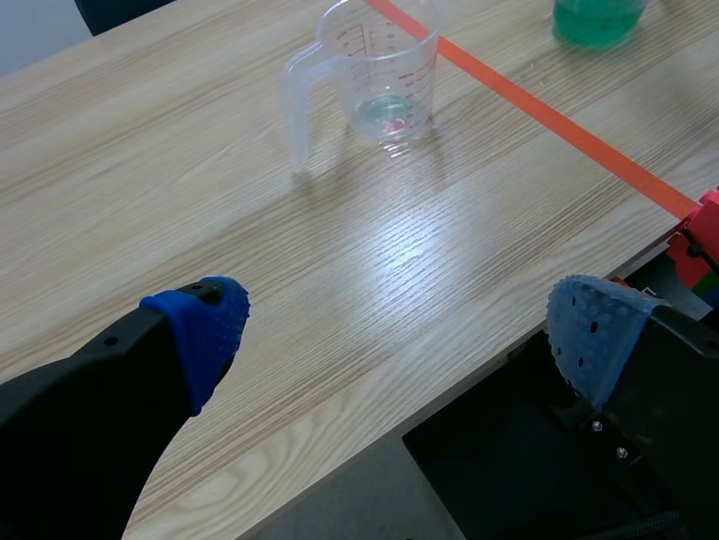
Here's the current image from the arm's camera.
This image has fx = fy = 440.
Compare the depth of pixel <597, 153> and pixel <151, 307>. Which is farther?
pixel <597, 153>
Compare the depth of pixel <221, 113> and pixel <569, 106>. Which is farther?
pixel <221, 113>
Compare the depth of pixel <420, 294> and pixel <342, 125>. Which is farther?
pixel <342, 125>
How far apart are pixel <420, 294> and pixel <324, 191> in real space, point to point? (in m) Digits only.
0.122
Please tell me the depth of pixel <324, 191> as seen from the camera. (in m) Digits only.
0.355
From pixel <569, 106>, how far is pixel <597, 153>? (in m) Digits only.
0.057
